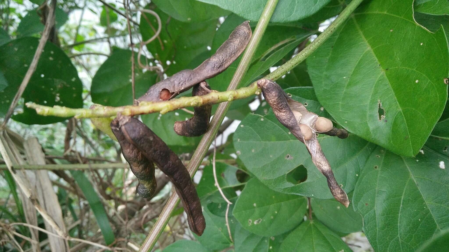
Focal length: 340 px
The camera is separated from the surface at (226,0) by 23 centimetres.
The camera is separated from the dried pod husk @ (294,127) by 18 centimetres.
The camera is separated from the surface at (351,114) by 24 centimetres.
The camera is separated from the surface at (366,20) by 25 centimetres.
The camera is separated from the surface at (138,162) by 16 centimetres.
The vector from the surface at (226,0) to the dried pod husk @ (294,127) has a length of 11 centimetres.
